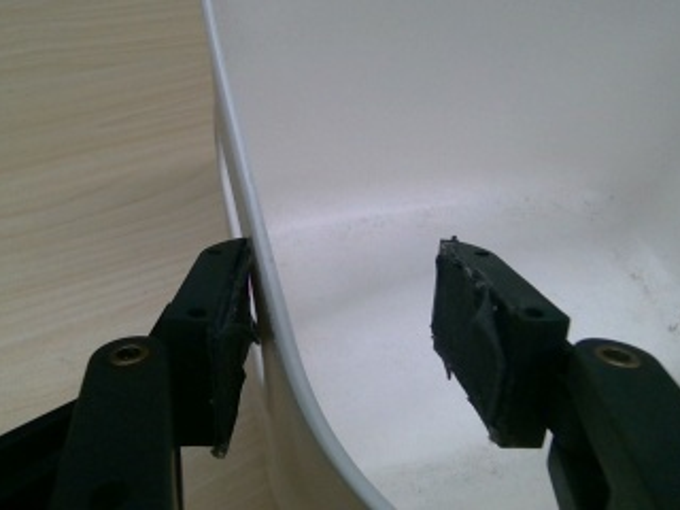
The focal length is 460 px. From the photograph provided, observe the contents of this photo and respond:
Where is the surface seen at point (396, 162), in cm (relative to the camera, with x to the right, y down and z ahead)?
(3.0, -5.0, 25.3)

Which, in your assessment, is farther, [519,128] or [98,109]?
[98,109]

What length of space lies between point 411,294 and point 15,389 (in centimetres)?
18.5

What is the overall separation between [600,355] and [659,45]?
0.848 ft

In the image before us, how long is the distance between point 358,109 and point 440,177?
0.068 meters

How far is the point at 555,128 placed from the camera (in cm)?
27.2

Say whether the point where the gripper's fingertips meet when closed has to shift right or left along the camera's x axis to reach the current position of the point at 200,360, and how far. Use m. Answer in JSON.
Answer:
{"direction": "left", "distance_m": 0.023}

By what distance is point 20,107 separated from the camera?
28.0 centimetres

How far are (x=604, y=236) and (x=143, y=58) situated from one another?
33.0 centimetres

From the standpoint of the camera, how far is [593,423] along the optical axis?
0.063 m

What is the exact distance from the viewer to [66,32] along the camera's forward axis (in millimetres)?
330

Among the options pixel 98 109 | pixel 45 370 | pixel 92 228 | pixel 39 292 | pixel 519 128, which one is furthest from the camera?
pixel 98 109

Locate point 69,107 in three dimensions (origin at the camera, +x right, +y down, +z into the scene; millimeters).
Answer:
(-176, -96, 287)

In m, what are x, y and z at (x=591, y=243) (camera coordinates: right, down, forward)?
(0.145, -0.007, 0.277)

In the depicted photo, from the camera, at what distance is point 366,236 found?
253 mm

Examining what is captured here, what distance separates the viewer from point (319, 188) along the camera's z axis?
0.247m

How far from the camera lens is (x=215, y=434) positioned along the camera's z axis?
7.4cm

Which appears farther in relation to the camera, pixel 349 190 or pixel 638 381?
pixel 349 190

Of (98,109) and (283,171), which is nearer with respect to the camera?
(283,171)

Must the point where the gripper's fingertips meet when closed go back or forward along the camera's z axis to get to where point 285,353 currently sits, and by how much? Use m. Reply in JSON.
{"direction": "back", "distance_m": 0.036}

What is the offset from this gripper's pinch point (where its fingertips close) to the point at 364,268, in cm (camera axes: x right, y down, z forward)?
(1.1, 0.0, 12.8)

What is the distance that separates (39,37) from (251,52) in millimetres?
235

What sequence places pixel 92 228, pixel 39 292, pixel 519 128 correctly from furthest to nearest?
pixel 519 128
pixel 92 228
pixel 39 292

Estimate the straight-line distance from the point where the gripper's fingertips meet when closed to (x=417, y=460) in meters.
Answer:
0.114

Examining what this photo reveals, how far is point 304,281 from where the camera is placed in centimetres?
23.2

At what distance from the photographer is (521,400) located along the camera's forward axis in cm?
7.9

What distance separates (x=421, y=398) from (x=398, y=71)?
0.154m
